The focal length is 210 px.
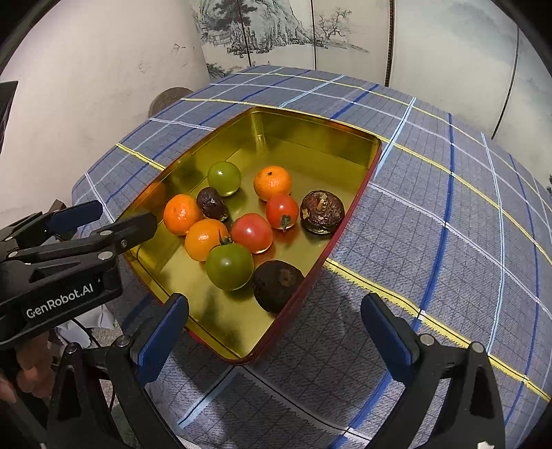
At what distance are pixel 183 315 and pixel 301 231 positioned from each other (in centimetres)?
12.7

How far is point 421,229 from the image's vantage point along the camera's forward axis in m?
0.18

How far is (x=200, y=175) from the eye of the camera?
0.773ft

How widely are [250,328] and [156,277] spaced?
0.347 feet

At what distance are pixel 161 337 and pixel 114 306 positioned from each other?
155 millimetres

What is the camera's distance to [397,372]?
0.06 metres

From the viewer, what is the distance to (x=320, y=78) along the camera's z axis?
433mm

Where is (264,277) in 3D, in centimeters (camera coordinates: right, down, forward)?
(-0.7, 2.8, 14.0)

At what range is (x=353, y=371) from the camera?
123 mm

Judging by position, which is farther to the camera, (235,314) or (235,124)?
(235,124)

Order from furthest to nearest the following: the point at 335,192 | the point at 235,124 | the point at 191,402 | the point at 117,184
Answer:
the point at 117,184 → the point at 235,124 → the point at 335,192 → the point at 191,402

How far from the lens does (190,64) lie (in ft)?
3.94

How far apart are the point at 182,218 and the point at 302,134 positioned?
174 millimetres

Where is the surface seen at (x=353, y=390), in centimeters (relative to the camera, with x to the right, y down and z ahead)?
(5.6, 11.2, 11.4)

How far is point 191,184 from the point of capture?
0.23 m

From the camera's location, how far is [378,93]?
1.216ft

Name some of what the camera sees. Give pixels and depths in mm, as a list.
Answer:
- gold tin tray [310,119]: 219 mm

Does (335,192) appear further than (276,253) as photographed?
Yes
